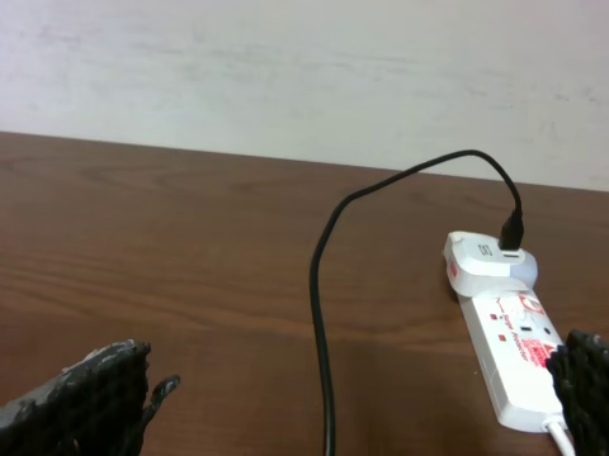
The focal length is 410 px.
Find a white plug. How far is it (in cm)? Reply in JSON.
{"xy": [490, 272], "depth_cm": 33.8}
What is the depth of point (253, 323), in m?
0.33
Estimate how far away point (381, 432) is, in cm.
25.9
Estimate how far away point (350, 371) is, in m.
0.30
